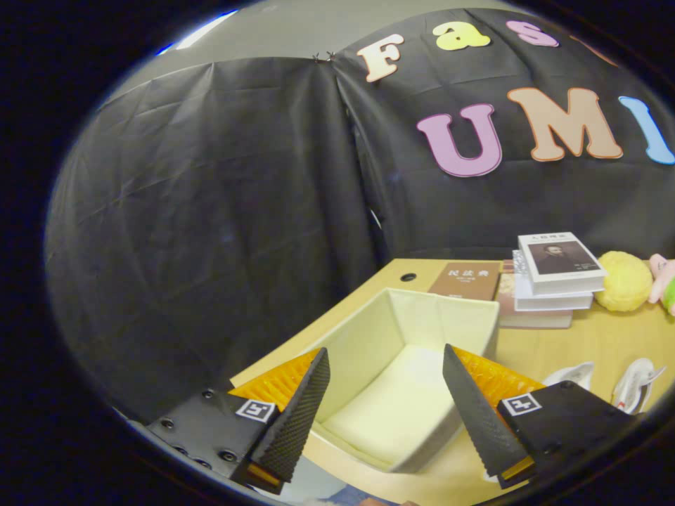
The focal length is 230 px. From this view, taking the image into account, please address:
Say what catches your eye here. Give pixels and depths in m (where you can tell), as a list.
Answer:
- table [607, 336]
- open storage box [395, 379]: 0.312 m

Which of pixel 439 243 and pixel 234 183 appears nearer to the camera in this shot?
pixel 234 183

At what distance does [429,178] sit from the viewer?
836 millimetres

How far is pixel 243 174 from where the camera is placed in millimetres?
684

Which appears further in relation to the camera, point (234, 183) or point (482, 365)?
point (234, 183)

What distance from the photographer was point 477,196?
0.72 metres

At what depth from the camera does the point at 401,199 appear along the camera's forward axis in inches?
37.34

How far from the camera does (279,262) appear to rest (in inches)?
30.12

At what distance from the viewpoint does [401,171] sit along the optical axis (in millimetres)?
902

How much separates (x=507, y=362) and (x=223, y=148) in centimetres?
98.1

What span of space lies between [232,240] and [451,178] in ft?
2.69

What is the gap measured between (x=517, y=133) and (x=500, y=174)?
0.20m

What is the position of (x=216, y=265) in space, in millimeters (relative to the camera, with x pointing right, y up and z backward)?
(-373, -37, -637)

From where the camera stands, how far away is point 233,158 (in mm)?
656

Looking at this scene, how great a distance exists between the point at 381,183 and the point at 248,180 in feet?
1.85

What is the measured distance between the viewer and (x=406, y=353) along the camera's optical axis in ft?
1.18

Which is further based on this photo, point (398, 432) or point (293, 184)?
point (293, 184)

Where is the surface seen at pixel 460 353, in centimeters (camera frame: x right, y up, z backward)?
(6.9, -6.8, -10.8)
